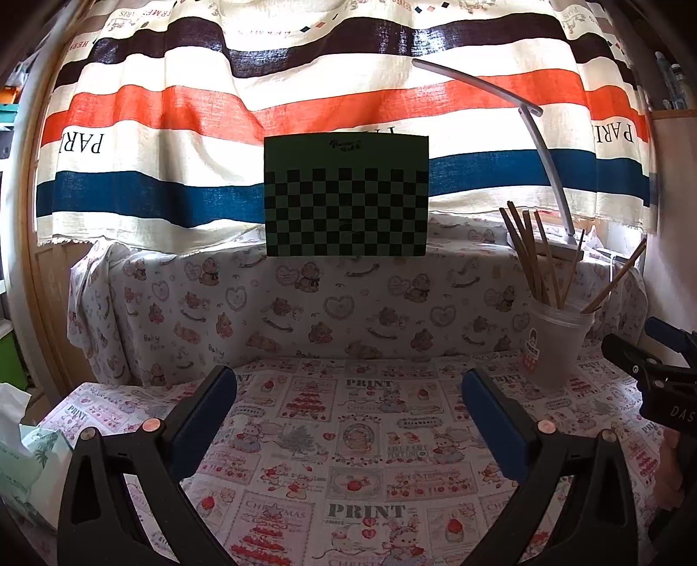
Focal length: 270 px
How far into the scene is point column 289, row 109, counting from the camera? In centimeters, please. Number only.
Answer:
28.5
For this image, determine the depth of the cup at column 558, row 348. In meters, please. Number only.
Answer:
0.230
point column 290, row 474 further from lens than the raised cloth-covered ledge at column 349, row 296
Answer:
no
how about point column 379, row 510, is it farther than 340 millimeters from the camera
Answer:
no
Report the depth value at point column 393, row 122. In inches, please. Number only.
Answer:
14.5
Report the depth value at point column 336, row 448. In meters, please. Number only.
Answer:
0.199
